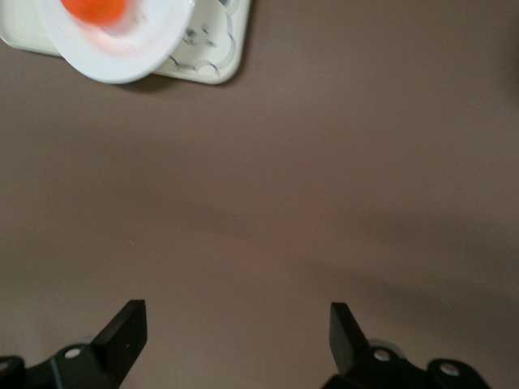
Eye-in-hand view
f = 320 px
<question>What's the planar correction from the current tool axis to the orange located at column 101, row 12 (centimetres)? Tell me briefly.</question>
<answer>The gripper should go 18.0 centimetres left and 25.5 centimetres up.</answer>
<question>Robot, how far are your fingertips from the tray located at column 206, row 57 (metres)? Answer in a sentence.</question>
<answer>The tray located at column 206, row 57 is located 0.312 metres from the end effector's fingertips.</answer>
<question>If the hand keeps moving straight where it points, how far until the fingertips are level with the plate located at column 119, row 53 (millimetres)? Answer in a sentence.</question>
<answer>The gripper's remaining advance to be level with the plate located at column 119, row 53 is 267 millimetres.</answer>
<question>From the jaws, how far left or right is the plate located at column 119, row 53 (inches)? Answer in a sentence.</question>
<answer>Relative to the jaws, the side-to-side position of the plate located at column 119, row 53 is 6.7 inches left.</answer>
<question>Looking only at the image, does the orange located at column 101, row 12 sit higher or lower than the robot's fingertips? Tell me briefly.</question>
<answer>The orange located at column 101, row 12 is higher in the image.</answer>
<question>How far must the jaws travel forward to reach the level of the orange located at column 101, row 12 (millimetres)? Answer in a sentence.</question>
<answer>The orange located at column 101, row 12 lies ahead of the gripper tips, along the gripper axis, by 245 millimetres.</answer>
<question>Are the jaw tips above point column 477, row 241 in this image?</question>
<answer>No.</answer>
